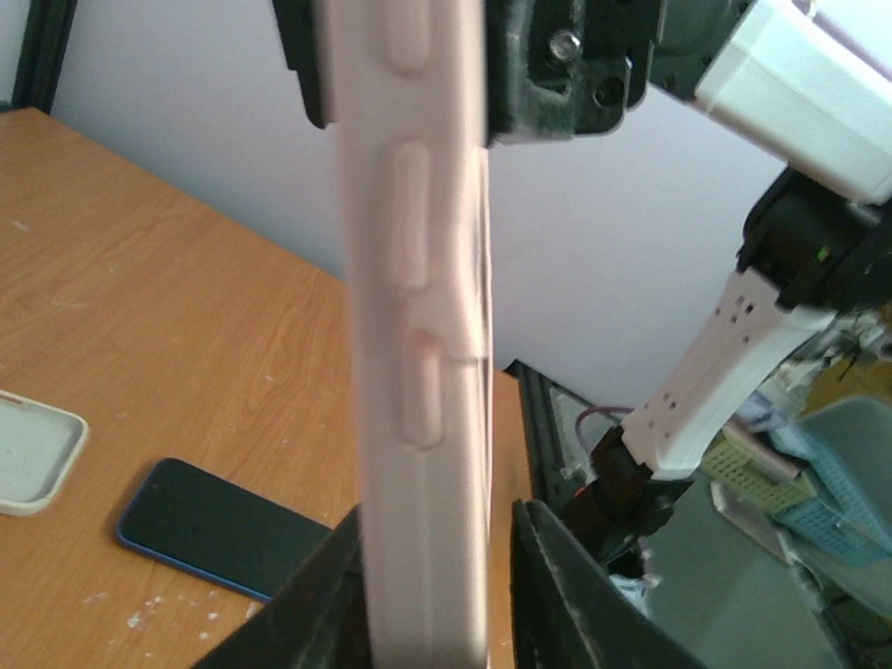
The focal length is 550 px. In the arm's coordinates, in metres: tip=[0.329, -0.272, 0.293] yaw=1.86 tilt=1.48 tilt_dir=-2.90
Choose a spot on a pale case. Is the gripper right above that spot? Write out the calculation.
Pale case: pixel (35, 452)
Where the gripper would land: below the image
Offset right in the image ~ -0.145 m
Offset up in the image ~ 0.191 m
Image right, in the arm's axes = (cos(yaw), sin(yaw)) = (cos(1.86), sin(1.86)) = (-0.285, 0.958)
Image up, in the arm's axes = (-sin(yaw), cos(yaw)) = (-0.958, -0.285)
Move = offset right * image right + offset up * image up = -0.145 * (-0.285, 0.958) + 0.191 * (-0.958, -0.285) = (-0.142, -0.193) m
Target = tip + move = (0.329, -0.272) + (-0.142, -0.193) = (0.187, -0.465) m
Length of the move = sqrt((-0.142)**2 + (-0.193)**2) = 0.240 m
Lined up (within 0.02 m)? 0.240 >= 0.02, so no
